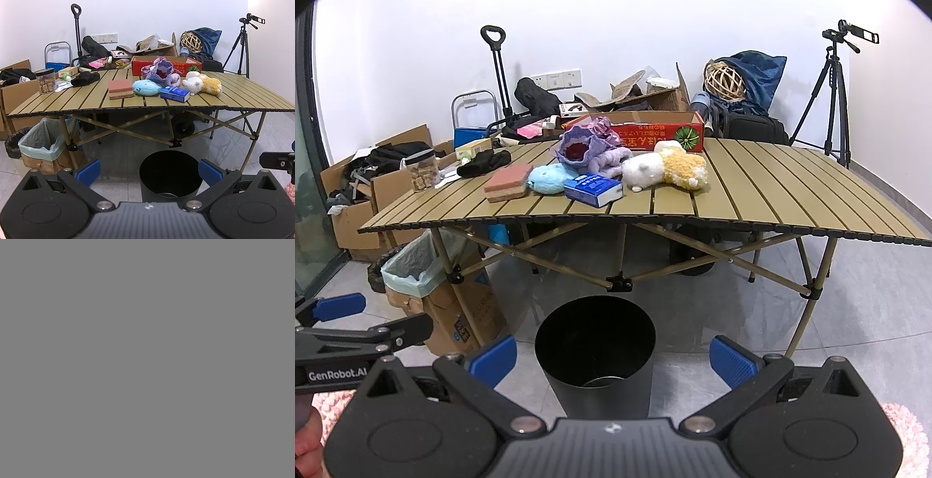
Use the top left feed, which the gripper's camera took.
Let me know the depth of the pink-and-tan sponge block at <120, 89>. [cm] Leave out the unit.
43.1
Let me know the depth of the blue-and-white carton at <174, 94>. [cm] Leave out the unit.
42.0
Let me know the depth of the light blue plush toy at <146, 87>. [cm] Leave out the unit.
44.6
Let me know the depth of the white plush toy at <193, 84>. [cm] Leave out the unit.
46.0
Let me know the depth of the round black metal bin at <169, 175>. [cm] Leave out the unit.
62.7
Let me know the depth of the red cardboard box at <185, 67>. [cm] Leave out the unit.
68.5
